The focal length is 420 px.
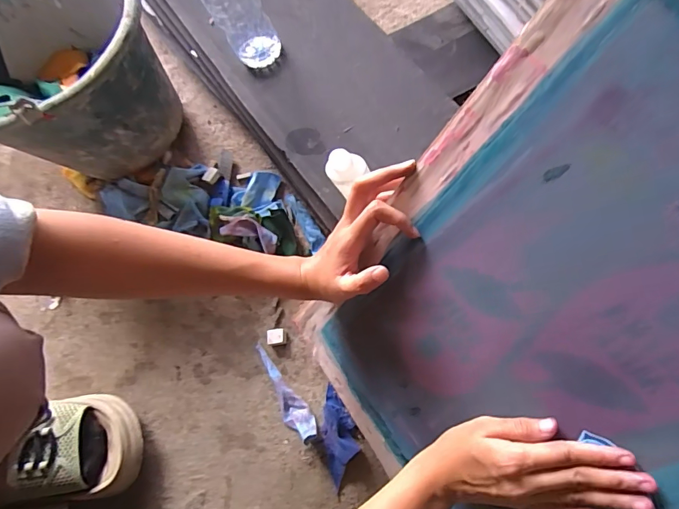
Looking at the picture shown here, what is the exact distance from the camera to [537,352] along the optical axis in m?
0.290

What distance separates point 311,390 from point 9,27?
0.577 metres

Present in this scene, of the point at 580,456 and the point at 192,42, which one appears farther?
the point at 192,42

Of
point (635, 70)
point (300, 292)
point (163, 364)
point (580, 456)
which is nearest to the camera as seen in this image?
point (635, 70)

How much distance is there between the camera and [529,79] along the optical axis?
0.256 metres

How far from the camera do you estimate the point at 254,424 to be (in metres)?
0.498

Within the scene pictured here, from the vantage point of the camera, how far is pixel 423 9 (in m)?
0.623

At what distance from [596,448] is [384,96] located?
406 millimetres

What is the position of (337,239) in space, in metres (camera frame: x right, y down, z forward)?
(0.002, -0.013, 0.362)

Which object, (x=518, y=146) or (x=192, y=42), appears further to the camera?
(x=192, y=42)

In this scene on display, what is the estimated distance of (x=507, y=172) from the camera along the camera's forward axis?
28.1 centimetres

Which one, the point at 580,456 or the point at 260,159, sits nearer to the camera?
the point at 580,456

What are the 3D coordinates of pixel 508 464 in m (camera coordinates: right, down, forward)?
(0.124, 0.152, 0.288)

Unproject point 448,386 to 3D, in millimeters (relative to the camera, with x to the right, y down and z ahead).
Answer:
(97, 114, 354)

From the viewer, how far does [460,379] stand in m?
0.343

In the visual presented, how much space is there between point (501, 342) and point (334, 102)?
1.122 feet

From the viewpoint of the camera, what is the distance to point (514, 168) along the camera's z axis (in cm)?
27.6

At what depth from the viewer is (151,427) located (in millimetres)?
521

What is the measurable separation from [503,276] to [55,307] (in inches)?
21.85

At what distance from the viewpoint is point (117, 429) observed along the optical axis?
1.599ft

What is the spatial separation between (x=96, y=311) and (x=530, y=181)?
0.538 m

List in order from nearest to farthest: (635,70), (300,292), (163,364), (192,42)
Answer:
1. (635,70)
2. (300,292)
3. (163,364)
4. (192,42)

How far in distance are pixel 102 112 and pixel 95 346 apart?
10.91 inches
